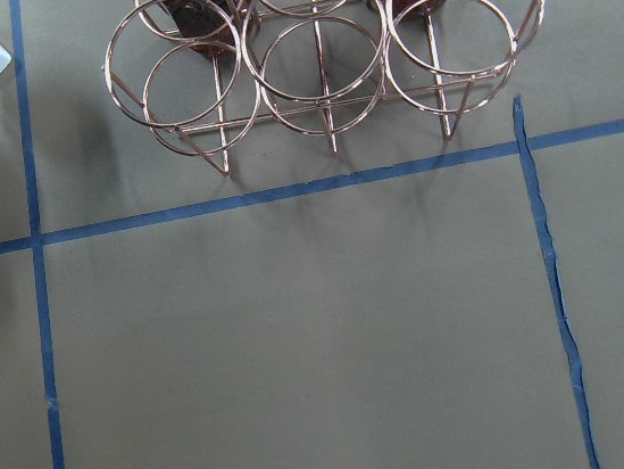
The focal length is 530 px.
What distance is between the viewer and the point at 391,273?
40.4cm

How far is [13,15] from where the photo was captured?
1.555ft

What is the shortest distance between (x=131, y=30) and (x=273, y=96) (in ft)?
0.473

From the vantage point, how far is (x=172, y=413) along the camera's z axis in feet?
1.333

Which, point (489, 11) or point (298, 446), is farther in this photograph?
point (489, 11)

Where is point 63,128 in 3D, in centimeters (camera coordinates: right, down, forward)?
(-21.5, -9.2, 45.2)

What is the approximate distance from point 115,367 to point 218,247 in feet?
0.417

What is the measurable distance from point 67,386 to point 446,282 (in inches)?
12.26

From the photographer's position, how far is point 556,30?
0.418 meters

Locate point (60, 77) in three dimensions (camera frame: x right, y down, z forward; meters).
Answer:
(-0.220, -0.137, 0.459)

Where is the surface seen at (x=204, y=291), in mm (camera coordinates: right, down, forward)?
(-86, 46, 418)

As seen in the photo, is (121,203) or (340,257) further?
(121,203)

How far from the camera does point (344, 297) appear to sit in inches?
15.95

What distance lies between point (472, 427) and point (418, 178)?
0.188 meters

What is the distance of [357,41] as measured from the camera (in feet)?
1.426

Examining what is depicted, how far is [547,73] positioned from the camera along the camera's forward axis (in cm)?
41.4

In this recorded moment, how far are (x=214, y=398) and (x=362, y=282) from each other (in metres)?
0.146

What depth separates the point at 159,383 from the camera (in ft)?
1.348

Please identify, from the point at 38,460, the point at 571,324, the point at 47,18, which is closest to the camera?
the point at 571,324

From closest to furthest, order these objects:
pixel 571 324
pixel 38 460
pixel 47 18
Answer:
pixel 571 324
pixel 38 460
pixel 47 18

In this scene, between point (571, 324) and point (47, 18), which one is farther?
point (47, 18)

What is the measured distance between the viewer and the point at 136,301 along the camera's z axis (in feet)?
1.386

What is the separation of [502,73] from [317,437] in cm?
31.1
